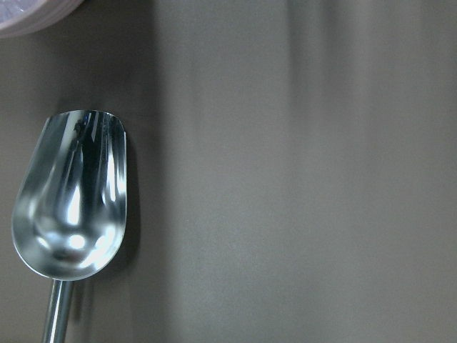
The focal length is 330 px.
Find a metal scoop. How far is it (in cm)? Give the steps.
Location: (70, 207)
Edge pixels: (69, 111), (69, 309)
Apparent size = 309 − 111 = 198 px
Actual size ≈ 17.4 cm
Distance from the camera = focal length × actual size ÷ apparent size = 330 × 17.4 ÷ 198 = 29.0 cm
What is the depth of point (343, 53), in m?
0.292
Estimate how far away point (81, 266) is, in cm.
28.4
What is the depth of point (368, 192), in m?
0.311
